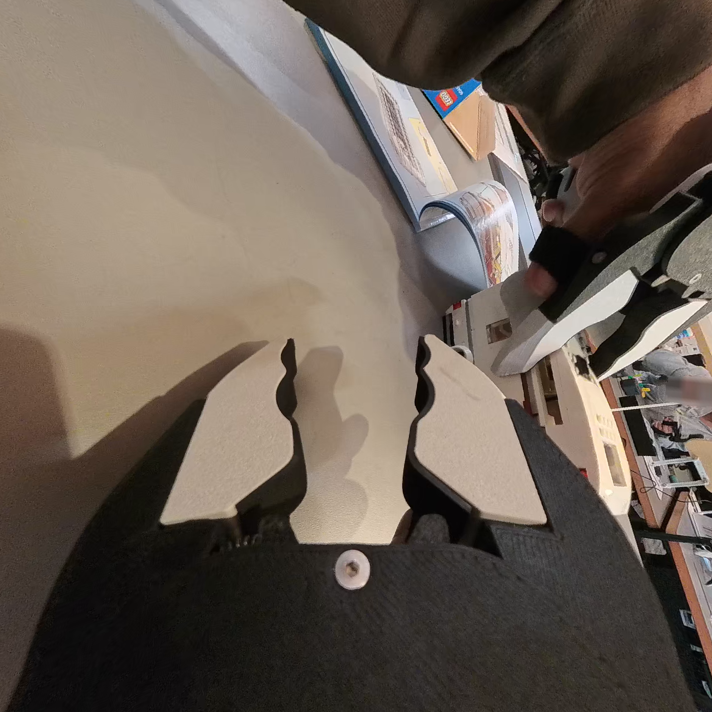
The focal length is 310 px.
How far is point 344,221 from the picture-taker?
0.730ft

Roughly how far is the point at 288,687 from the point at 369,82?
0.390 meters

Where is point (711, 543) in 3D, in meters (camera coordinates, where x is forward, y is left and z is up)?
(1.058, -1.252, -0.660)

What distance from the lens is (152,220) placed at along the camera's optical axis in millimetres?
137

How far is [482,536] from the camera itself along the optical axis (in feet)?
0.200

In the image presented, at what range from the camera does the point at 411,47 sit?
0.538 feet

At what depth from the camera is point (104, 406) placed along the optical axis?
0.109 metres

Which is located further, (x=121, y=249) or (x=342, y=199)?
(x=342, y=199)

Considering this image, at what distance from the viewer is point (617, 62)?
0.471ft

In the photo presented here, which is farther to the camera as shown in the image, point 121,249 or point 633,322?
point 633,322

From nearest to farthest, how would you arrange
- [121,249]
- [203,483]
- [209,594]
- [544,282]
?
[209,594] → [203,483] → [121,249] → [544,282]

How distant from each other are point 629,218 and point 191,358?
0.212 metres

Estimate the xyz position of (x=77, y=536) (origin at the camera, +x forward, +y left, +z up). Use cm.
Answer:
(9.6, 8.7, -5.7)

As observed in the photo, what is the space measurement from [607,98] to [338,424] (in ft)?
0.710

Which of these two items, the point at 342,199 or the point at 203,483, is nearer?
the point at 203,483

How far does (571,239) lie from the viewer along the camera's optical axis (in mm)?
166

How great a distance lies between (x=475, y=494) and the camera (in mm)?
65

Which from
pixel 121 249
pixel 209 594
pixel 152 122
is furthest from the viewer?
pixel 152 122

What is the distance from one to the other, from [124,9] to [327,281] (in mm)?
164

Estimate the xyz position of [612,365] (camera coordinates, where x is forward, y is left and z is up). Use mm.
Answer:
(213, -181, -6)

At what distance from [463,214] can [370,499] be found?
0.232 metres

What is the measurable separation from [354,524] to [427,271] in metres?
0.213

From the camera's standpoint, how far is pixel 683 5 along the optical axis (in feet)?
0.417
